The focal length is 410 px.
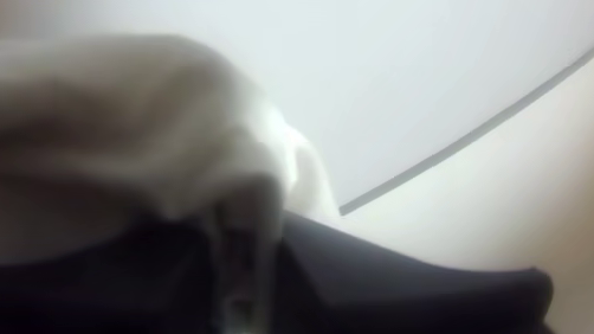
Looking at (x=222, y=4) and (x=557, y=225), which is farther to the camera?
(x=557, y=225)

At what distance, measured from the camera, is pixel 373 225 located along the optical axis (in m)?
0.652

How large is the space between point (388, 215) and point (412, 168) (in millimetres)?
97

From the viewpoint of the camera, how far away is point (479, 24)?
0.458m

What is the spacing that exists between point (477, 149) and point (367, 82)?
0.249 meters

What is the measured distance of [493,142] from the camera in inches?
23.68

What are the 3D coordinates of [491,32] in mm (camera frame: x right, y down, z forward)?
(261, -165, 470)

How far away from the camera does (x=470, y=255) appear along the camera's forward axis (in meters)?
0.795

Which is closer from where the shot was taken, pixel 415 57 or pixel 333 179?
pixel 415 57

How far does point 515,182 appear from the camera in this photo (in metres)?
0.684

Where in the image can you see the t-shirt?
(66,70)

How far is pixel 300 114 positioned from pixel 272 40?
102mm

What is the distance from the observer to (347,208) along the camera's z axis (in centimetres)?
61.5

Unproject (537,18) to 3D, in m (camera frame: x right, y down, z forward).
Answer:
(0.344, -0.191, 0.471)

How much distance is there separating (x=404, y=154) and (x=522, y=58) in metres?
0.227

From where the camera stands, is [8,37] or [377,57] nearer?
[8,37]

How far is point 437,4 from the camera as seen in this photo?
430 millimetres

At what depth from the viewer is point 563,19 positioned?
0.482m
